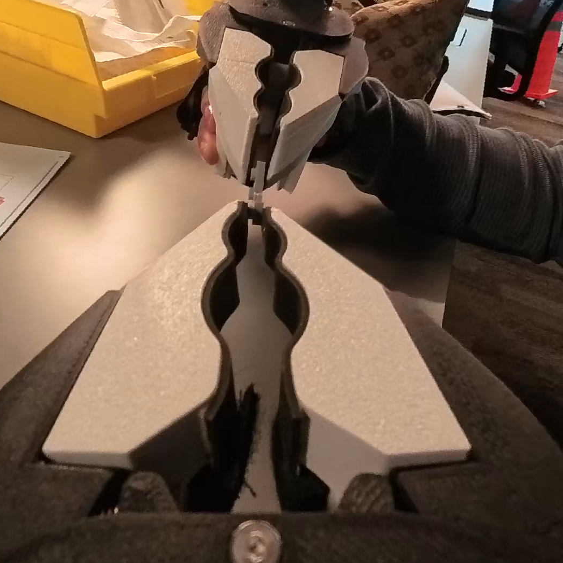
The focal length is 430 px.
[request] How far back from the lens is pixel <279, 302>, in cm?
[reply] Approx. 11.1 cm.
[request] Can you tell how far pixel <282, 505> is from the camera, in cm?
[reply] Approx. 18.2 cm.
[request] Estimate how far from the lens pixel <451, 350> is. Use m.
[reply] Approx. 0.085 m.
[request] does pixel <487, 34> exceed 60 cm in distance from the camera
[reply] Yes.
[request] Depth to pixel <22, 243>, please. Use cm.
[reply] Approx. 25.9 cm.
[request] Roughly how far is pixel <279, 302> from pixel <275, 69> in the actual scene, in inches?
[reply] Approx. 6.8 in.
